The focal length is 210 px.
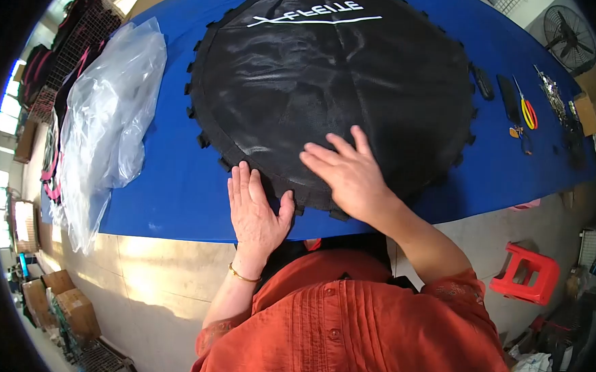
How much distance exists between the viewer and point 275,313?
0.224 meters

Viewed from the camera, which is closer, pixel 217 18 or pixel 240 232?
pixel 240 232

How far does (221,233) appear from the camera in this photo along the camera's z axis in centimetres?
39.4

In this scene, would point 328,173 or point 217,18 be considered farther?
point 217,18

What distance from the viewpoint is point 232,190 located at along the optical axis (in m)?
0.373

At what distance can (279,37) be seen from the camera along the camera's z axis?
1.381 feet

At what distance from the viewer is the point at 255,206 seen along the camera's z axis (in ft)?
1.115

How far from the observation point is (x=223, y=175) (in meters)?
0.388

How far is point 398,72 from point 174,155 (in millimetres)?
538

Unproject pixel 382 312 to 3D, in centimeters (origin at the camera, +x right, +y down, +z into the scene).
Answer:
(9.8, 15.1, 19.9)

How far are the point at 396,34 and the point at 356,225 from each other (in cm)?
50.2

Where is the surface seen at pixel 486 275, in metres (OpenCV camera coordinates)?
(1.601, 0.781, 1.112)

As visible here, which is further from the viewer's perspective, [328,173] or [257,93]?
[257,93]

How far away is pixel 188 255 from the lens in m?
1.173

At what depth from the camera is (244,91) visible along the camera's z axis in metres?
0.402

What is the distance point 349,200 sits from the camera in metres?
0.314

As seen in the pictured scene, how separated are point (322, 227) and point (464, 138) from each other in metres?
0.386

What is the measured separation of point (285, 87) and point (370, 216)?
0.303 meters

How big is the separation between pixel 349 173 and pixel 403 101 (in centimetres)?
23.3

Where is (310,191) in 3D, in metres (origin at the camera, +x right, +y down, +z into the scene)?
(0.023, 0.010, 0.372)

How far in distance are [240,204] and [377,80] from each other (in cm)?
38.2
